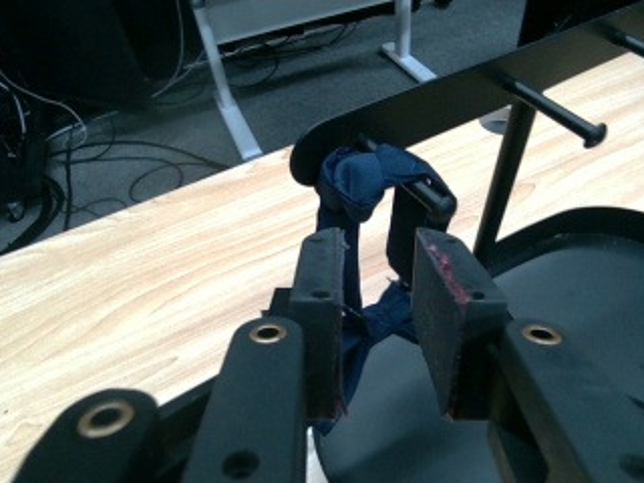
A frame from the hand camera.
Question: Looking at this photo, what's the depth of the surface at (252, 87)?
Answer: 1.770m.

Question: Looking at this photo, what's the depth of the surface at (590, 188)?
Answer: 0.372m.

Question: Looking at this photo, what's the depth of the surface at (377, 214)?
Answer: 0.380m.

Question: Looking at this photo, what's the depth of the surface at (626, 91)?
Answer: 0.455m.

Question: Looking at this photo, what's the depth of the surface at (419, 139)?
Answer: 0.158m.

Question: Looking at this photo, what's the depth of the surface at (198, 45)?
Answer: 1.762m.

